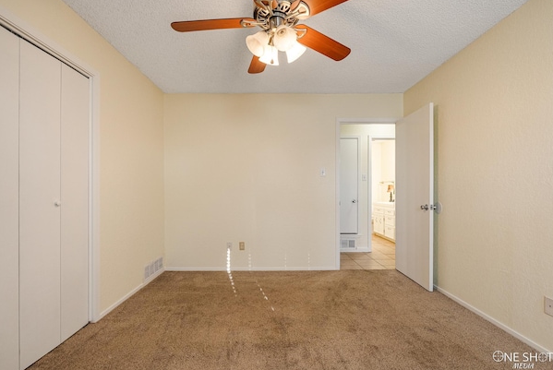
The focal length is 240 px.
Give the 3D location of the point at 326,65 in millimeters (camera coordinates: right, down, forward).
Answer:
(513, -1245, 2557)

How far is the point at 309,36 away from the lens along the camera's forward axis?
154 cm

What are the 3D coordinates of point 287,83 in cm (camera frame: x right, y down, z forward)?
(13, -125, 301)

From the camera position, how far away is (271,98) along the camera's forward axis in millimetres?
3350

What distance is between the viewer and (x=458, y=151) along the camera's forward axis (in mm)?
2412

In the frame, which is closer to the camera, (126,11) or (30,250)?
(30,250)

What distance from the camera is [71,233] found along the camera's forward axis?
5.84 ft

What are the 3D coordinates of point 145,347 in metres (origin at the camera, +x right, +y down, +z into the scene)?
(-0.91, 1.12, 1.66)

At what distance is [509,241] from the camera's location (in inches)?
74.4

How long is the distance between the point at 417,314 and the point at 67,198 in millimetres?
2978

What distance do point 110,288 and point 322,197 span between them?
8.38 feet

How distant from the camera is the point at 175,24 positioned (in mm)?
1427

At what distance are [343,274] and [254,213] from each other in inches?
55.6

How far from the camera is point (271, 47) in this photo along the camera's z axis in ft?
5.08

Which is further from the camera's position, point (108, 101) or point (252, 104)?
point (252, 104)

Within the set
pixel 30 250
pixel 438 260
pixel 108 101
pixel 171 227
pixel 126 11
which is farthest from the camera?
pixel 171 227

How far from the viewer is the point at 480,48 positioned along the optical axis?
7.03ft

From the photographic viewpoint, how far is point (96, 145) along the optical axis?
1.99 metres

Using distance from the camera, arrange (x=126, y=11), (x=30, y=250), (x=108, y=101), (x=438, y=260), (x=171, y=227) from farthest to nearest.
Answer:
(x=171, y=227) > (x=438, y=260) > (x=108, y=101) > (x=126, y=11) > (x=30, y=250)

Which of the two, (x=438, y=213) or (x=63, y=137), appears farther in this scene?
(x=438, y=213)

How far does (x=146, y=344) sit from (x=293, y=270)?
1969mm

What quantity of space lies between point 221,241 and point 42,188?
2.05 meters

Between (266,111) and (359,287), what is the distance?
2484 millimetres
